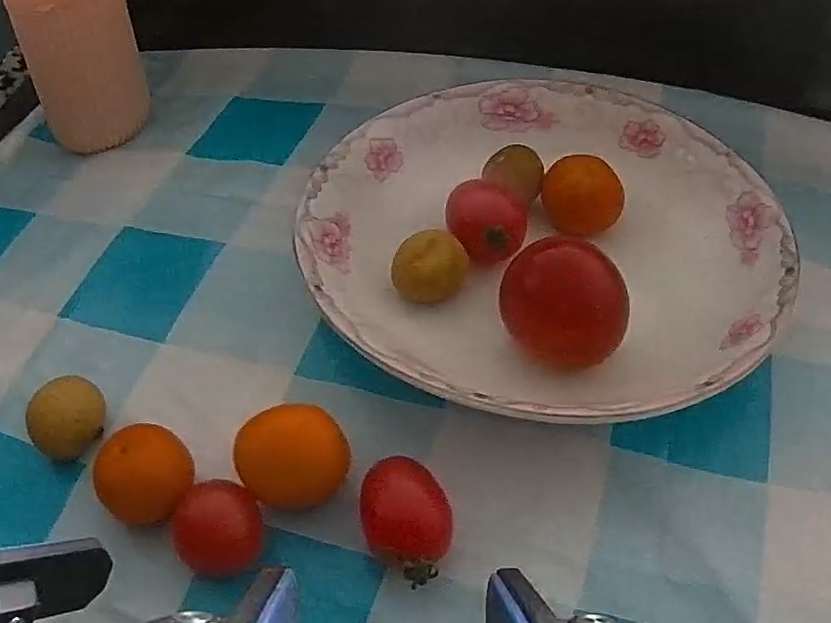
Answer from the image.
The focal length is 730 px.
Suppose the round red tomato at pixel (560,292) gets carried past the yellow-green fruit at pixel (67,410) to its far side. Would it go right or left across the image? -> Left
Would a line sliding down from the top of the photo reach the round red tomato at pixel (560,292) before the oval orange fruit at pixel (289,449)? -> Yes
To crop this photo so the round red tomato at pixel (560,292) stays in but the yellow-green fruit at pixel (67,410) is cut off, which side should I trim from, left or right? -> Left
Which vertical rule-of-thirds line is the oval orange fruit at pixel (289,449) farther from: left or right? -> Right
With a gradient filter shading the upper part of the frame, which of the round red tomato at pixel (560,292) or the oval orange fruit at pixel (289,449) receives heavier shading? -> The round red tomato
